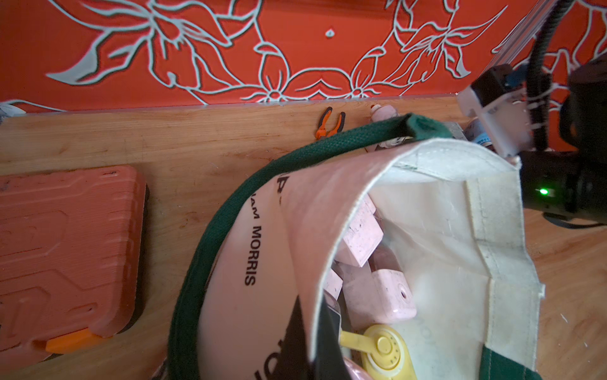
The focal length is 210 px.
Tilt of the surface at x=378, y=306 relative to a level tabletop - 47 degrees
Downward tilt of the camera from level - 55 degrees
